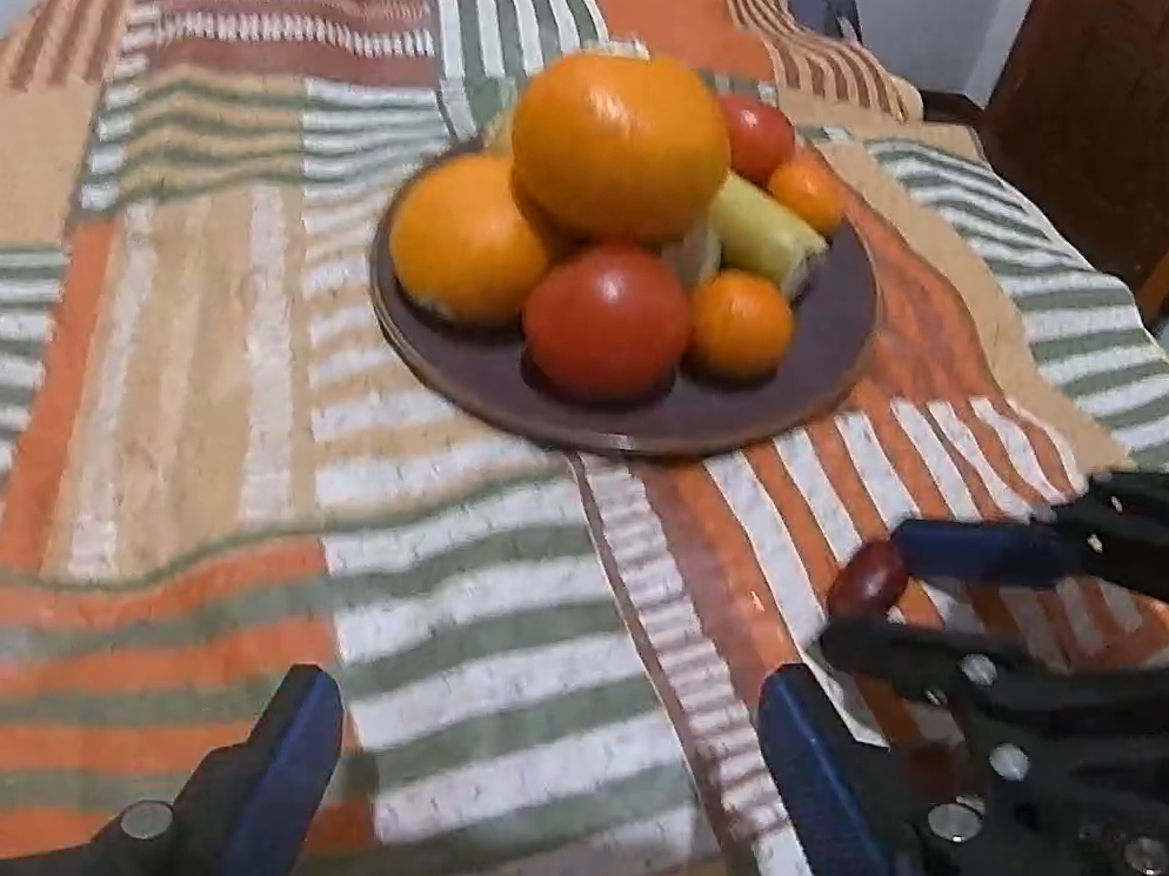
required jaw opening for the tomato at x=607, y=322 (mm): 49
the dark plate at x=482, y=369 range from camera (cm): 23
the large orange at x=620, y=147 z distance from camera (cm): 18
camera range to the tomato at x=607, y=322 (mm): 202
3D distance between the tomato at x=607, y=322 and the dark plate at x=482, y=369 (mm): 49
